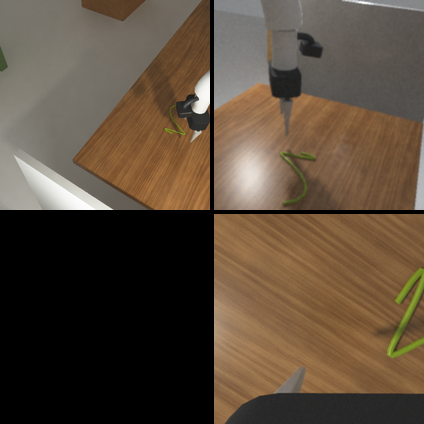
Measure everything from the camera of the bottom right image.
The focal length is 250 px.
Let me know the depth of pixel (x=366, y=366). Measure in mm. ~218 mm.
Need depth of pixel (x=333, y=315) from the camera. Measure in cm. ~21.2 cm.
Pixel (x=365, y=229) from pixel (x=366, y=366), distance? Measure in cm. ~11.7 cm.
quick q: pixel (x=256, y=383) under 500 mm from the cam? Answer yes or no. Yes.
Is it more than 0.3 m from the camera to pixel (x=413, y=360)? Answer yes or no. No.
